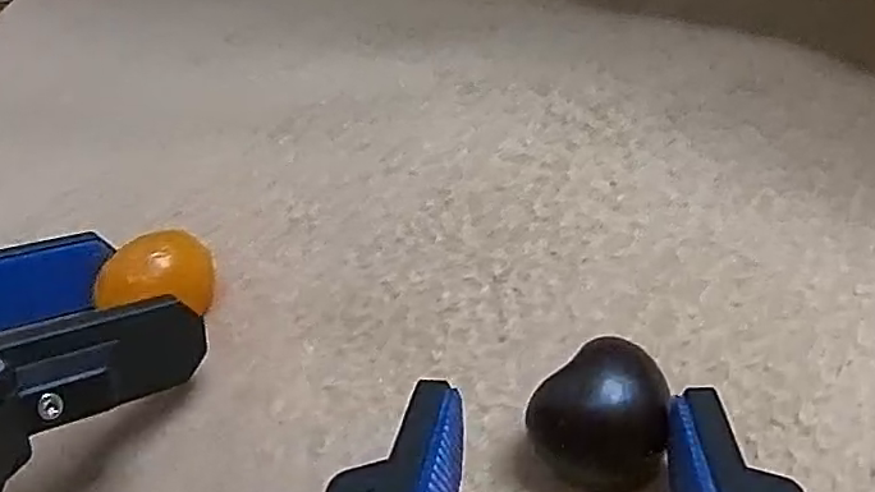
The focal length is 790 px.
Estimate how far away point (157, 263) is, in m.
0.156
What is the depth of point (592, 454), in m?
0.123
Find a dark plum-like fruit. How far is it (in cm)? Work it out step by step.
Pixel: (596, 419)
Endpoints: (552, 470), (661, 373)
Size in the image = sqrt((661 - 552)^2 + (470 - 373)^2) = 146 px
Actual size ≈ 2.4 cm
Depth = focal length * actual size / size in the image = 790 * 2.4 / 146 = 13.0 cm
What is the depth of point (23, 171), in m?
0.205
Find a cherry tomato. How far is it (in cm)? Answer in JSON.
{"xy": [163, 263], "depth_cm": 15.7}
